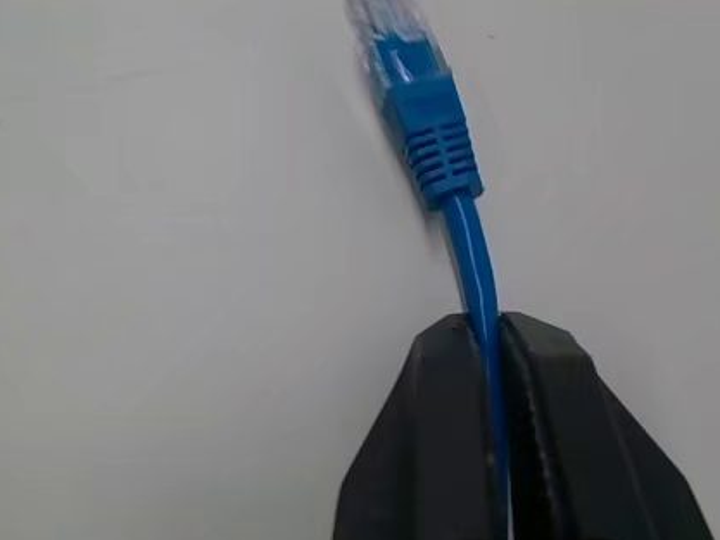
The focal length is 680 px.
more distant: point (341, 109) or point (575, 433):
point (341, 109)
more distant: point (384, 464) or point (454, 292):
point (454, 292)
distance from camera to point (323, 328):
107 millimeters
camera depth of point (380, 150):
123 millimeters
